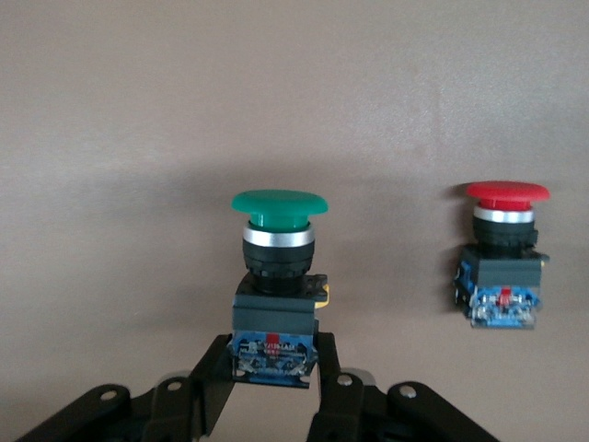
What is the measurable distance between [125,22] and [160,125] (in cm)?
6.2

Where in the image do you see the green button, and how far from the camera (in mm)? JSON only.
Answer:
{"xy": [279, 207], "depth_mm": 138}

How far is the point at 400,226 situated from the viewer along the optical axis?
215mm

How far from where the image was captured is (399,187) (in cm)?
21.0

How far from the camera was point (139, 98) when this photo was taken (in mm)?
216

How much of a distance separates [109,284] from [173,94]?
136 mm

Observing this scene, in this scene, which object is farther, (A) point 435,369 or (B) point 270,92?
(A) point 435,369

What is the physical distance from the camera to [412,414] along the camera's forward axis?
9.8cm

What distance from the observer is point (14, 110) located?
0.743ft

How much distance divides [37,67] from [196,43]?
10.4 cm

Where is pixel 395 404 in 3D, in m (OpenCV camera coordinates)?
(0.029, 0.054, 0.105)

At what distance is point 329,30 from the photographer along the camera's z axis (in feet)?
0.648

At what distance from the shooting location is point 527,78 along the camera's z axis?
0.192m

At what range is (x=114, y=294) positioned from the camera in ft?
0.805

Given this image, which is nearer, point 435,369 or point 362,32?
point 362,32

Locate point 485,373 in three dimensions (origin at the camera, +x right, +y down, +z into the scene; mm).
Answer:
(122, 98, 228)

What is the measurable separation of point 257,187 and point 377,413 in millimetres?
147
